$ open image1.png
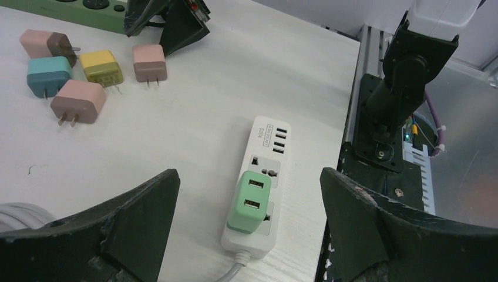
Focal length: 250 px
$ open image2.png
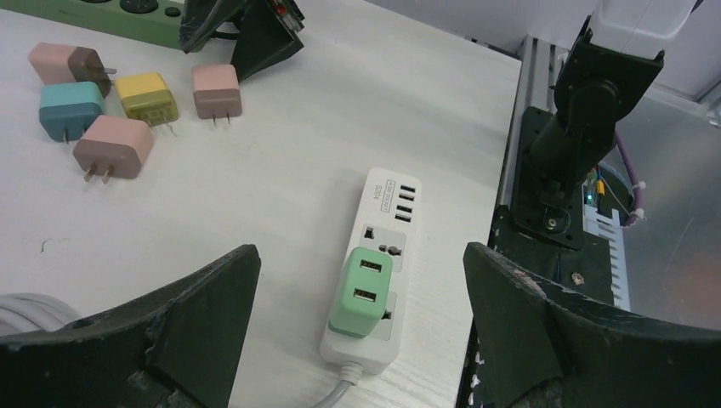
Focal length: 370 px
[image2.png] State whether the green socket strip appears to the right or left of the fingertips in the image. Left
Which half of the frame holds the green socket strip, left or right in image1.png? Left
